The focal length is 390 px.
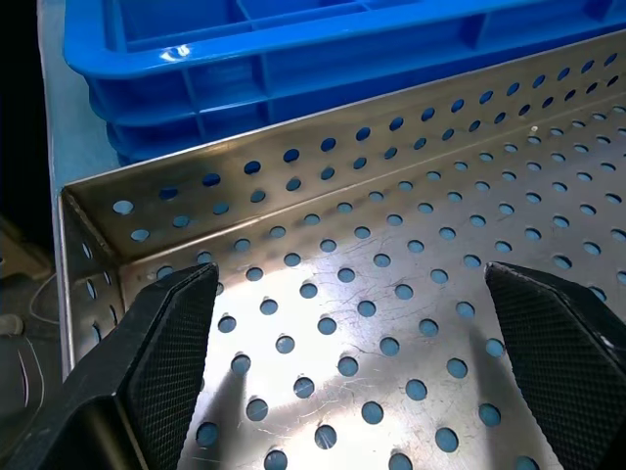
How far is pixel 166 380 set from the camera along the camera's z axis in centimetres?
6.7

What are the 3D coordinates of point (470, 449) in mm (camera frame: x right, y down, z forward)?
(45, 58, 105)

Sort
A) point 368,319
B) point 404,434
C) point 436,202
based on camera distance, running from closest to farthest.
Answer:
1. point 404,434
2. point 368,319
3. point 436,202

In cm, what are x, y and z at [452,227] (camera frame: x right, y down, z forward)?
(5.8, -0.4, 15.2)

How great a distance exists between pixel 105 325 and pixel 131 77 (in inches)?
2.93

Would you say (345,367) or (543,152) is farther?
(543,152)

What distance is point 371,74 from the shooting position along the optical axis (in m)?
0.147

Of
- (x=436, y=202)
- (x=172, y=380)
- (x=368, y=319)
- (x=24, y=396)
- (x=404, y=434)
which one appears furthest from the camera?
(x=24, y=396)

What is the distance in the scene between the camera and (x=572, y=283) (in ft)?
0.257

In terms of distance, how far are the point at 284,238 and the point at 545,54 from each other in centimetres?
13.2

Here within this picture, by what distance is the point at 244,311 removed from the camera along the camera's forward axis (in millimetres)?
131

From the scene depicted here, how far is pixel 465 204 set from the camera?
0.160 meters

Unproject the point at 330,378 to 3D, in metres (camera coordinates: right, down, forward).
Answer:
(0.007, 0.043, 0.117)

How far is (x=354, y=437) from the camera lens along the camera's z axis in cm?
10.7

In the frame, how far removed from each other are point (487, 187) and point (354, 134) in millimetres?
67

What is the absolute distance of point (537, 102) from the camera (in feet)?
0.592

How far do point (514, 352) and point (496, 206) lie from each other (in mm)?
85

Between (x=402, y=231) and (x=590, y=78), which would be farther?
(x=590, y=78)

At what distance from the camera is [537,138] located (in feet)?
0.610

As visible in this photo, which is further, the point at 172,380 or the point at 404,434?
the point at 404,434

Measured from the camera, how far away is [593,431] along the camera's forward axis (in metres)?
0.064

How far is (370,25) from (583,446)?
12.7cm

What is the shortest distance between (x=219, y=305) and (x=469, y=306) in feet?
0.281
